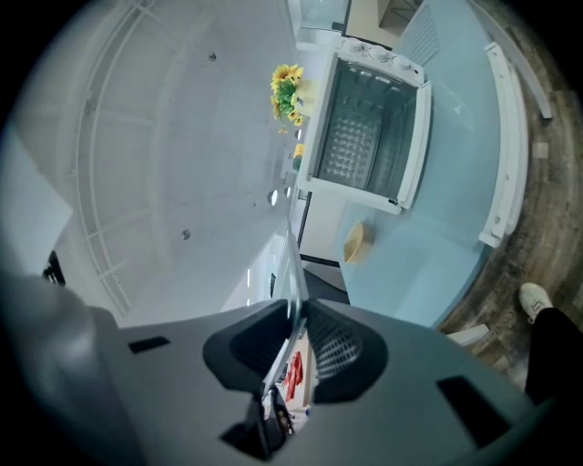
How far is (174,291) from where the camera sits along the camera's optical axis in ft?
6.257

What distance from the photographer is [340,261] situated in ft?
2.349

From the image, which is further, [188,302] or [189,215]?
[189,215]

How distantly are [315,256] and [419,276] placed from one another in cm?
83.2

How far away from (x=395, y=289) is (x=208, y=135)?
3830 mm

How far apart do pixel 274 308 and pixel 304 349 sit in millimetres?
1232

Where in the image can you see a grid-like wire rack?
(351, 150)

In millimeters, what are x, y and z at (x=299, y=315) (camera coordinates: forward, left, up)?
(100, -2, -67)

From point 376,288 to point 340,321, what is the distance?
34.9 cm

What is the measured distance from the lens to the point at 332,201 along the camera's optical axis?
86.4 cm

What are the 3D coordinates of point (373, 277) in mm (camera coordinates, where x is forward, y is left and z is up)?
(372, -228, -136)

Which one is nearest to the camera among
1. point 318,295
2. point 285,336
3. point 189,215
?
point 285,336

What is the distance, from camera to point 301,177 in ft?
0.901

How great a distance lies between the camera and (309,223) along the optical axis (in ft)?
3.076

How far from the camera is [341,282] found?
3.505 feet

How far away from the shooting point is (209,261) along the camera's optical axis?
9.577 ft

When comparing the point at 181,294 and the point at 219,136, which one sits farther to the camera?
the point at 219,136

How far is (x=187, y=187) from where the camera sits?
234.2cm
